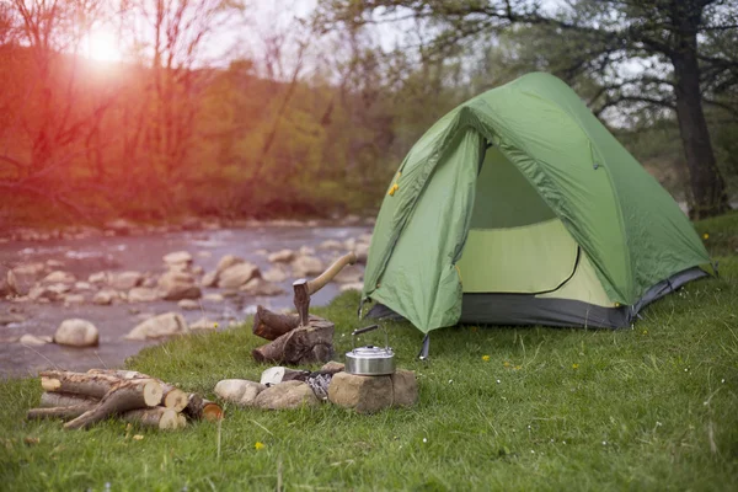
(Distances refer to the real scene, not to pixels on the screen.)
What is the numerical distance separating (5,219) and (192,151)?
12.4 meters

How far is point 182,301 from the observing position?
10.5 meters

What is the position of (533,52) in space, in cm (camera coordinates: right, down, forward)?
(288, -340, 1160)

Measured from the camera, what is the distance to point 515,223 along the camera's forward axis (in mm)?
6793

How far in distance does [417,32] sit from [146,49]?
6.48 m

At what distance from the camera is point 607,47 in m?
9.57

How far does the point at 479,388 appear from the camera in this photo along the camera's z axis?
4.21 m

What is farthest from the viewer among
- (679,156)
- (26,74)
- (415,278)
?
(679,156)

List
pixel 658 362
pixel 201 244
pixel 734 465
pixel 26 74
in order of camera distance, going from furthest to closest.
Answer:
pixel 201 244 → pixel 26 74 → pixel 658 362 → pixel 734 465

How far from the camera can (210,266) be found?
1409 cm

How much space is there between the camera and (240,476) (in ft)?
9.50

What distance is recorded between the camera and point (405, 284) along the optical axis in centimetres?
564

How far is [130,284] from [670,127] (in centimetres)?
992

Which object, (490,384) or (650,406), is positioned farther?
(490,384)

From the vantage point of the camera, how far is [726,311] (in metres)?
5.16

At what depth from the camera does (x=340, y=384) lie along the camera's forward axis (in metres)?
3.91

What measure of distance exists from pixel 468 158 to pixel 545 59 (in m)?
6.43

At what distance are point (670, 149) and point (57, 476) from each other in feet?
40.1

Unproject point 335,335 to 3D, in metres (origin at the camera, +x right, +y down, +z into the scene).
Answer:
(-0.32, 0.85, 6.31)

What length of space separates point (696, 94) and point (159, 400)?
9.18 meters

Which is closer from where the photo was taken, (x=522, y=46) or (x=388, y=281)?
(x=388, y=281)

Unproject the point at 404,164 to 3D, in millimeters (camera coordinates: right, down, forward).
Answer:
(335, -782, 6324)

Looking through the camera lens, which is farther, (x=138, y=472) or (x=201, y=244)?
(x=201, y=244)
